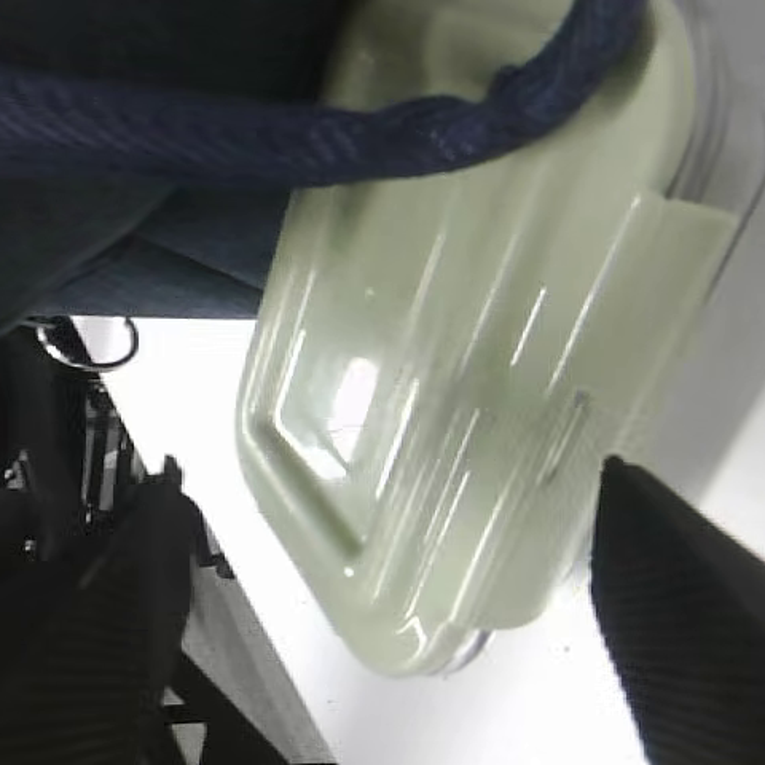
Prompt: you're the gripper. is the box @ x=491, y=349 less than 0.05 m from your fingertips? (Y/N)
Response: Y

